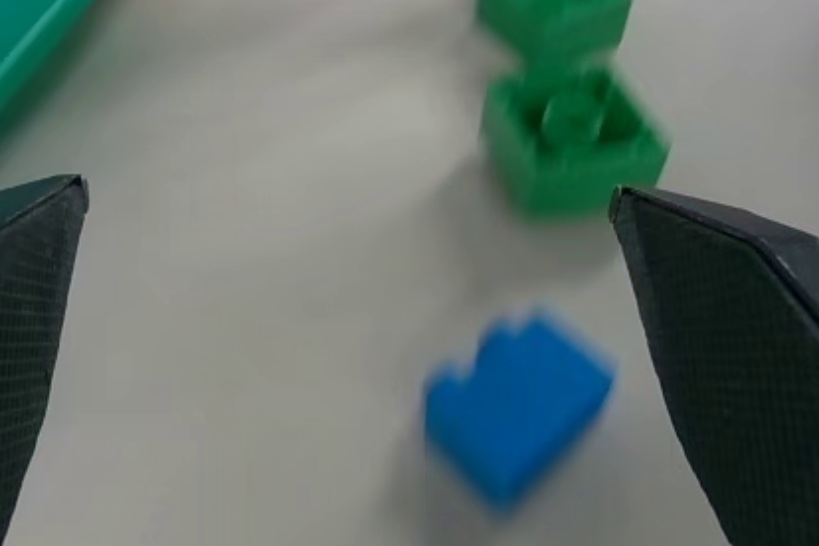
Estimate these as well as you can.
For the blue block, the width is 0.022 m.
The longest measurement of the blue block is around 0.034 m.
